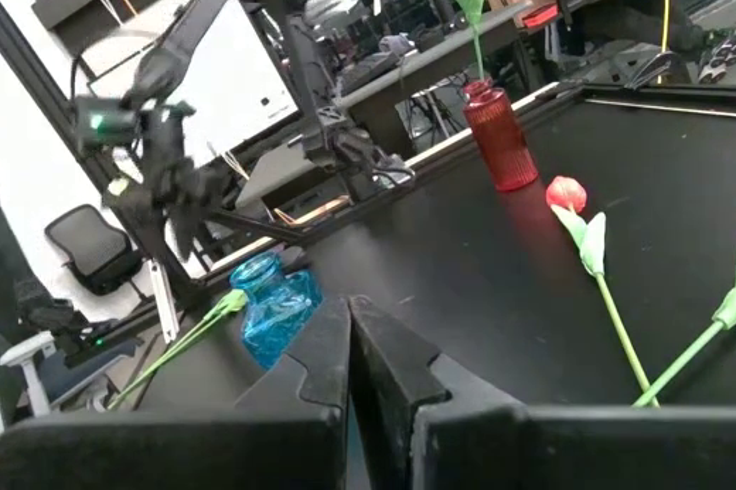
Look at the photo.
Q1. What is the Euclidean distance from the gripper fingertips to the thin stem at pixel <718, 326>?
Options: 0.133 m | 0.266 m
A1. 0.266 m

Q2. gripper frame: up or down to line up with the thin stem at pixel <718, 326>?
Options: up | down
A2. down

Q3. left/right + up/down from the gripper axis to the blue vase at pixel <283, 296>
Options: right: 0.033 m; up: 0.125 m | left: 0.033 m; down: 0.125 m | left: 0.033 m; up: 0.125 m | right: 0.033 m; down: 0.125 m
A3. left: 0.033 m; down: 0.125 m

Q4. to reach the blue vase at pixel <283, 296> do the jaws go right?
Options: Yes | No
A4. No

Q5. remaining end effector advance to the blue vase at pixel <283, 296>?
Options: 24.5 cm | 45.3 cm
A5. 24.5 cm

